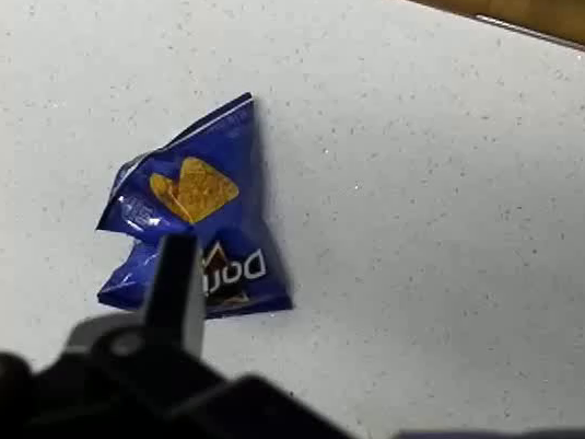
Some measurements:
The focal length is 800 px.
the spot at (572, 426) to the spot at (536, 24) dist (centimetres): 94
the spot at (42, 308) depth (from camera) (centimetres): 60
z offset the spot at (536, 24) from the spot at (472, 380) (centimetres): 79
the spot at (335, 30) depth (centimetres): 51
estimated depth of the spot at (548, 223) (centimetres): 52
